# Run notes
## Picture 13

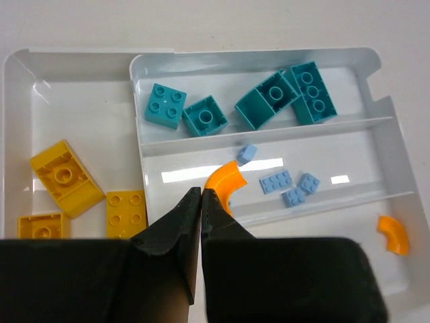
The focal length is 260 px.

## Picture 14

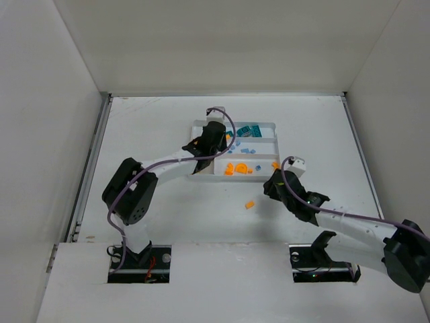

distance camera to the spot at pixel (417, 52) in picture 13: 34 cm
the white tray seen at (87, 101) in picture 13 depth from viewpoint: 25 cm
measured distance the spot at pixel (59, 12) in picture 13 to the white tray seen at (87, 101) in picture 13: 10 cm
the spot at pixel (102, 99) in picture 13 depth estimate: 25 cm
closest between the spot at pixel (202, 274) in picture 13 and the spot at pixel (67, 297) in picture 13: the spot at pixel (67, 297) in picture 13
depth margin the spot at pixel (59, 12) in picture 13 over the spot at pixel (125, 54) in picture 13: 4 cm
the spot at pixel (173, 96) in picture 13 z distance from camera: 24 cm
